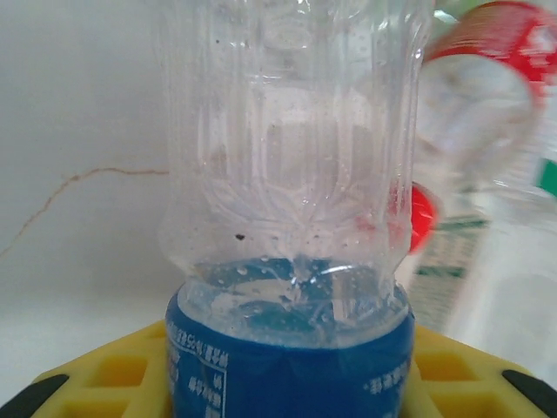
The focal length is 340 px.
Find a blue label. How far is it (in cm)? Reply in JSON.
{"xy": [224, 376], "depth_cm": 5.4}
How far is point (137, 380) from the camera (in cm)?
6.5
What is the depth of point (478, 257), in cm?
14.4
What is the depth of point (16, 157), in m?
0.121
